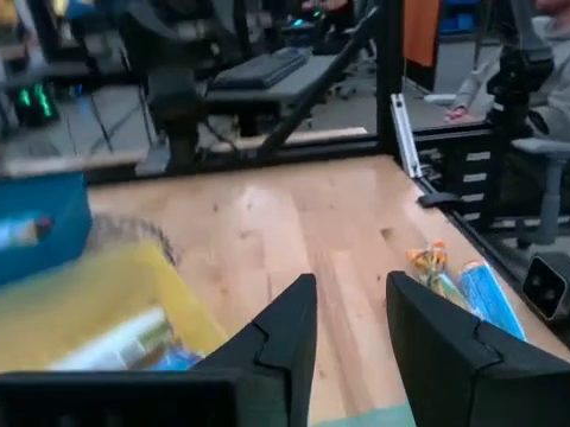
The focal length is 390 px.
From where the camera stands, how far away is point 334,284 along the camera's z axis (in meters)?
0.387

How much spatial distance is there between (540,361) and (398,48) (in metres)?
0.629

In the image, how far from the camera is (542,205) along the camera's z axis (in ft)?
3.941

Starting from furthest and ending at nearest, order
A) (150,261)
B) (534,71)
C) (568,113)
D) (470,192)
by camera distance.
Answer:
(568,113)
(470,192)
(534,71)
(150,261)

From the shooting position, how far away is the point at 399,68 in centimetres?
61.2

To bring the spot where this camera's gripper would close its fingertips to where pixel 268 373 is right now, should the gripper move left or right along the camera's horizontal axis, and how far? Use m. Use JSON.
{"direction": "left", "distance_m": 0.020}

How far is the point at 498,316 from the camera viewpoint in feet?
0.966

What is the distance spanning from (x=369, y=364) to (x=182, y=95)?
0.501 m

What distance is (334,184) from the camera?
595mm

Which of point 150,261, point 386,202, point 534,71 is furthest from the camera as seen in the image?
point 534,71

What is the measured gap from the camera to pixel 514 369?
5.3 centimetres

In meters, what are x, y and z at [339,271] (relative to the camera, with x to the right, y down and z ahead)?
(0.058, 0.061, 0.406)

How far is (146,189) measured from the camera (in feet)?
2.117

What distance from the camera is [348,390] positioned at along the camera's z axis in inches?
10.95

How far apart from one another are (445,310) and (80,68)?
123.4 cm

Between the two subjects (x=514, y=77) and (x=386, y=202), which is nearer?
(x=386, y=202)

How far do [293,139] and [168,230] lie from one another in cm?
34.0

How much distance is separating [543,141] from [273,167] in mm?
878

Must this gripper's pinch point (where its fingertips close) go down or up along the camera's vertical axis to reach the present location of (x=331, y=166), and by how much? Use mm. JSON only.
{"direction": "up", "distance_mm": 101}

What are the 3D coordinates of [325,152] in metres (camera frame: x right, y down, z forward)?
(0.074, -0.109, 0.682)

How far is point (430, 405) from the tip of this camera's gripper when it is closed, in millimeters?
41

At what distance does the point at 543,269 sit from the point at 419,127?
18.80 inches

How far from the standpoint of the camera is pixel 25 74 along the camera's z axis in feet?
14.674

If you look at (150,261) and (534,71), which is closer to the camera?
(150,261)

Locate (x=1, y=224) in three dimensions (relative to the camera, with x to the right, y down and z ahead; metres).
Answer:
(-0.355, 0.014, 0.506)

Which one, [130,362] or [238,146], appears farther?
[238,146]

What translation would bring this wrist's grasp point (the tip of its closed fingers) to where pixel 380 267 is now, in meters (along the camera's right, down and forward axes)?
(0.084, 0.037, 0.294)
